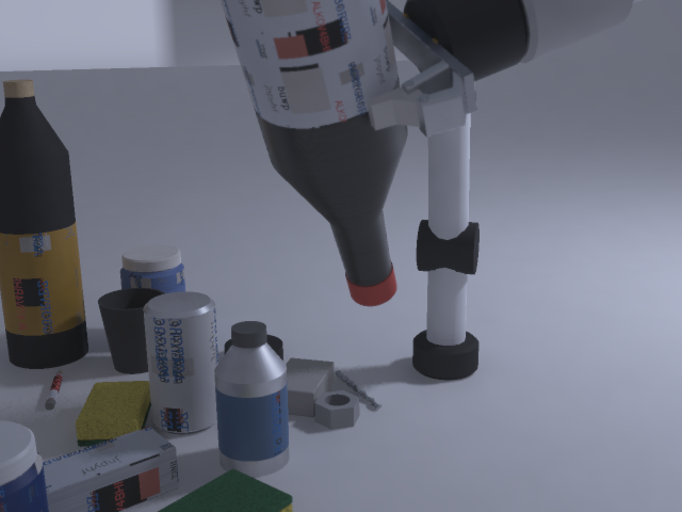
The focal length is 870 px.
Operator: I want the one farther from the camera, point [147, 229] or the can at [181, 361].
Robot: point [147, 229]
Operator: For this image, is the camera closer to the bottle at [34, 235] or not, when compared with point [435, 84]? True or false?
Robot: False.
Operator: I'd like the distance from the camera to point [617, 170]. Report lengths in centimeters. Digits only.
Robot: 199.8
